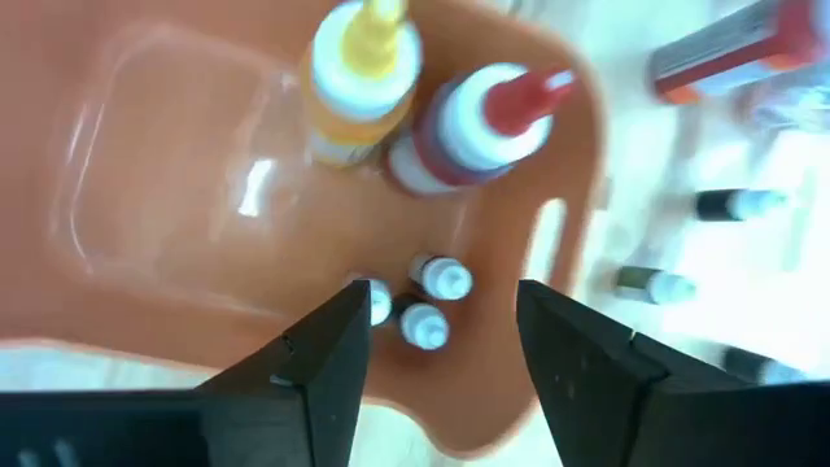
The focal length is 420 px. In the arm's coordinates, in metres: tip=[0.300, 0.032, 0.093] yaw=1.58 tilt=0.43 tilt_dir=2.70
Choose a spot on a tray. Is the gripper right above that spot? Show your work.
Tray: pixel (157, 156)
Going straight down, the gripper lands at: (393, 274)
Error right in the image ≈ -0.105 m
Error up in the image ≈ 0.053 m
Image right, in the arm's axes = (cos(yaw), sin(yaw)) = (cos(1.58), sin(1.58)) = (-0.009, 1.000)
Image up, in the arm's axes = (-sin(yaw), cos(yaw)) = (-1.000, -0.009)
Move = error right × image right + error up × image up = -0.105 × (-0.009, 1.000) + 0.053 × (-1.000, -0.009) = (-0.052, -0.105) m
New position = tip + move = (0.300, 0.032) + (-0.052, -0.105) = (0.248, -0.073) m
Distance to move = √((-0.052)² + (-0.105)²) = 0.117 m
Lined up (within 0.02 m)? 0.117 ≥ 0.02, so no
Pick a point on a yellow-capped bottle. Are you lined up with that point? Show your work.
Yellow-capped bottle: pixel (365, 70)
Going straight down, the gripper lands at: (393, 274)
Error right in the image ≈ -0.023 m
Error up in the image ≈ 0.058 m
Image right, in the arm's axes = (cos(yaw), sin(yaw)) = (cos(1.58), sin(1.58)) = (-0.009, 1.000)
Image up, in the arm's axes = (-sin(yaw), cos(yaw)) = (-1.000, -0.009)
Move = error right × image right + error up × image up = -0.023 × (-0.009, 1.000) + 0.058 × (-1.000, -0.009) = (-0.058, -0.024) m
New position = tip + move = (0.300, 0.032) + (-0.058, -0.024) = (0.242, 0.008) m
Distance to move = √((-0.058)² + (-0.024)²) = 0.063 m
Lined up (within 0.02 m)? 0.063 ≥ 0.02, so no
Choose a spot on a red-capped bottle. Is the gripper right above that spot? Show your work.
Red-capped bottle: pixel (472, 123)
Going straight down, the gripper lands at: (393, 274)
Error right in the image ≈ 0.006 m
Error up in the image ≈ 0.048 m
Image right, in the arm's axes = (cos(yaw), sin(yaw)) = (cos(1.58), sin(1.58)) = (-0.009, 1.000)
Image up, in the arm's axes = (-sin(yaw), cos(yaw)) = (-1.000, -0.009)
Move = error right × image right + error up × image up = 0.006 × (-0.009, 1.000) + 0.048 × (-1.000, -0.009) = (-0.048, 0.006) m
New position = tip + move = (0.300, 0.032) + (-0.048, 0.006) = (0.252, 0.038) m
Distance to move = √((-0.048)² + 0.006²) = 0.048 m
Lined up (within 0.02 m)? 0.048 ≥ 0.02, so no
